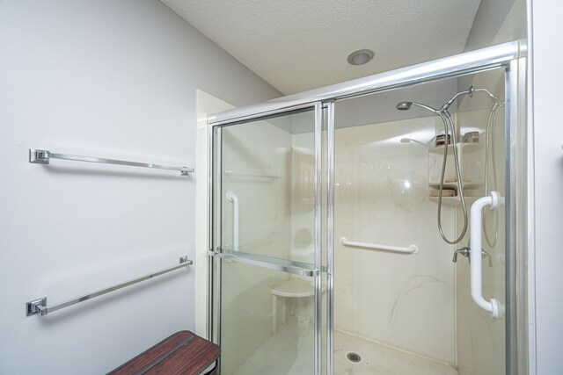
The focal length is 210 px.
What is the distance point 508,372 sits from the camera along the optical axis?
674 millimetres

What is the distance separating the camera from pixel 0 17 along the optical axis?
0.63m

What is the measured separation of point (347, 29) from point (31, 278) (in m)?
1.75

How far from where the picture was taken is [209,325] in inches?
51.2

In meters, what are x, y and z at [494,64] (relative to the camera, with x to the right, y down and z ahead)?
(0.68, -0.40, 0.68)

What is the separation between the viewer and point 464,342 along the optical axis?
4.51ft

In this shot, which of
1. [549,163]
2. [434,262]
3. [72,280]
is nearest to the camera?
[549,163]

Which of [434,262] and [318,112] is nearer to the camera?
[318,112]

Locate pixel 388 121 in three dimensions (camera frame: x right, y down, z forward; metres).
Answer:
(0.91, -0.56, 1.81)

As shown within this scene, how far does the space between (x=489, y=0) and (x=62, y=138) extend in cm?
182

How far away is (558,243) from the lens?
564 mm

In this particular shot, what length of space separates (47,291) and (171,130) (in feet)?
2.58

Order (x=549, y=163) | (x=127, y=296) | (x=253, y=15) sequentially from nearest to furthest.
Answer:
(x=549, y=163), (x=127, y=296), (x=253, y=15)

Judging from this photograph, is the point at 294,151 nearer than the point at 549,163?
No

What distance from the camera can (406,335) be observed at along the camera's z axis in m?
1.74

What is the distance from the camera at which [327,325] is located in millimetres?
1057

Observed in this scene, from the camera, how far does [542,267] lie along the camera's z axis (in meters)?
0.57

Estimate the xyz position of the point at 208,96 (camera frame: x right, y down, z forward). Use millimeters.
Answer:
(-449, -559, 1298)

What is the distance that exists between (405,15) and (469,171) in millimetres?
918

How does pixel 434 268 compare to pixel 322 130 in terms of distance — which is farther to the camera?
pixel 434 268

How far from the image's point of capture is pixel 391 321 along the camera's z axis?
1795 mm

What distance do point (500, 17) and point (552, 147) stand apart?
0.60 meters

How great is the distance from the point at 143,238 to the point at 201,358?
57 cm
